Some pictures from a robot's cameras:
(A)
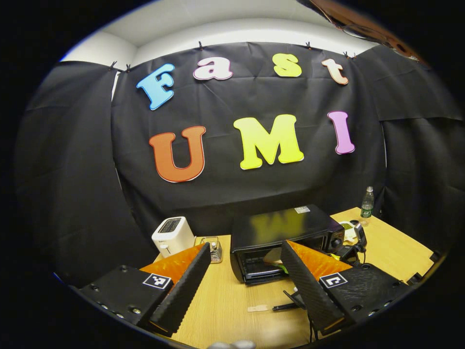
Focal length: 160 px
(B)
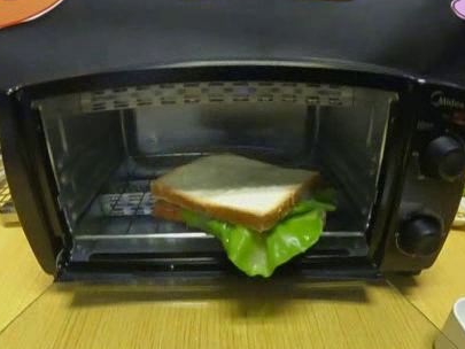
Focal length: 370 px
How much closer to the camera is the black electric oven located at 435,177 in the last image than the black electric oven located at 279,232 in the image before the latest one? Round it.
16 cm

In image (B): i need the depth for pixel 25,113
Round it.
22 cm

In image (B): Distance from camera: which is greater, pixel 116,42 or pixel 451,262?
pixel 116,42

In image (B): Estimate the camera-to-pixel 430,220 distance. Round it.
24 cm

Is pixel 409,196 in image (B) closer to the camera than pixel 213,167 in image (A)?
yes

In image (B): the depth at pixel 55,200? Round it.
26 cm

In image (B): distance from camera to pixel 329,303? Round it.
26 cm

